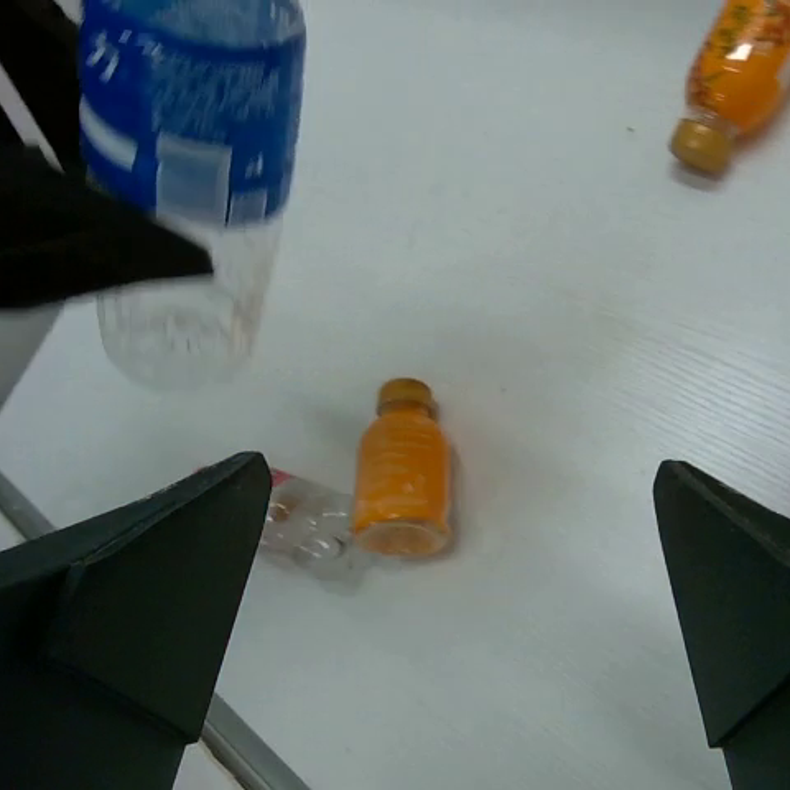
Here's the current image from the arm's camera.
<question>Looking at this photo, what's the depth of the orange bottle at (744, 69) (mm)? A rough figure will do.</question>
<answer>I'd estimate 411 millimetres.</answer>
<question>need to line the fingers up with the orange bottle at (744, 69), which way, left or right?</question>
<answer>For the orange bottle at (744, 69), it's right.</answer>
